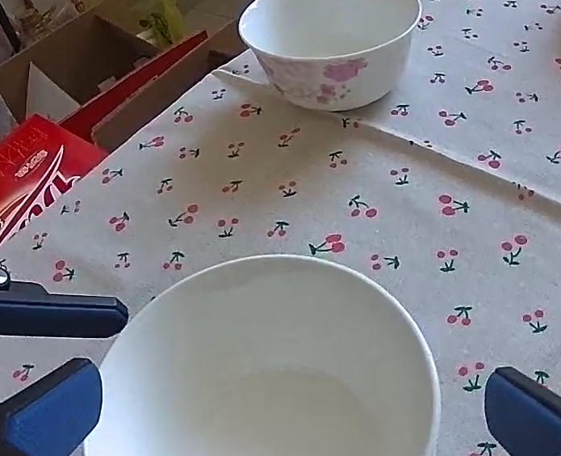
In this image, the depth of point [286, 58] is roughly 31.7 centimeters.
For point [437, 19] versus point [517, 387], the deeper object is point [437, 19].
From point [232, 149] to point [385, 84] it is 10.0 centimeters.
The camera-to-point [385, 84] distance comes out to 34.1 centimeters.
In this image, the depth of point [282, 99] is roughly 38.4 centimeters.
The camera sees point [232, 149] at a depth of 36.6 centimeters.
